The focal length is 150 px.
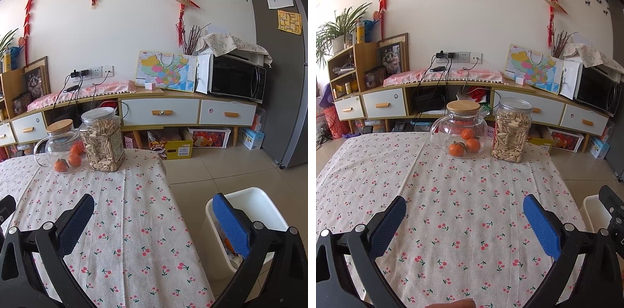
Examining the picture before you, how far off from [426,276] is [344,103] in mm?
1321

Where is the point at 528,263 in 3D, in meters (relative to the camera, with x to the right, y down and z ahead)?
(0.098, 0.180, 0.178)

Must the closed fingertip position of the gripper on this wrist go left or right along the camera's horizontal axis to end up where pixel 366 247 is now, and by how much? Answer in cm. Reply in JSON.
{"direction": "left", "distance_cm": 4.8}

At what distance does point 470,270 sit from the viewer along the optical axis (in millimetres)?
173

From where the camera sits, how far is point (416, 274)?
0.514 ft

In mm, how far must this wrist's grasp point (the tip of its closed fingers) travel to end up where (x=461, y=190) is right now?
178

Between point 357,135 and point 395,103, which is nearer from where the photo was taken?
point 395,103

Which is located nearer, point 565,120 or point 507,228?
point 507,228

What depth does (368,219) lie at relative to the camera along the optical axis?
0.22 m

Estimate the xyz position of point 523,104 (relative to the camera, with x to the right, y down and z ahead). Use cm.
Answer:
(12.9, -12.0, 32.4)

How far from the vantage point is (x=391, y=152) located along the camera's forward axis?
0.39 metres

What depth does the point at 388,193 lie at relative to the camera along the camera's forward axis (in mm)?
276

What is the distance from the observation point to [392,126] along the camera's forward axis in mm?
1005

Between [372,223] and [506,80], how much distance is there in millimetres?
985

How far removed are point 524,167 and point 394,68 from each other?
1.19 metres

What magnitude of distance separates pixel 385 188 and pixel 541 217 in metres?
0.32

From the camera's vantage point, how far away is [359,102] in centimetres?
82.1

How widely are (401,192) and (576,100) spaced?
101.8cm

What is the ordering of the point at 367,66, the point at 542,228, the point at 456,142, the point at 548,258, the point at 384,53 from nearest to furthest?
1. the point at 542,228
2. the point at 548,258
3. the point at 456,142
4. the point at 367,66
5. the point at 384,53

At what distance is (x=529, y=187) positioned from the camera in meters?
0.31

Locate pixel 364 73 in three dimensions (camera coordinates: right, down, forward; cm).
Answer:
(-78.6, -61.7, 75.4)

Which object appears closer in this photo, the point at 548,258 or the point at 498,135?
the point at 548,258

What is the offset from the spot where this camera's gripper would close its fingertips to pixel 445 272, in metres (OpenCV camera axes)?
(-0.031, 0.145, 0.037)

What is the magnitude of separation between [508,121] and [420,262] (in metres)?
0.34

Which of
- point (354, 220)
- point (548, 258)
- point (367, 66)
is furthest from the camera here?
point (367, 66)

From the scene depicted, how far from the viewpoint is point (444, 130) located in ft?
1.20

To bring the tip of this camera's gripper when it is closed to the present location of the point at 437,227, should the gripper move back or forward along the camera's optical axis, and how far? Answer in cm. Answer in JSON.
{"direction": "forward", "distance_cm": 10.3}
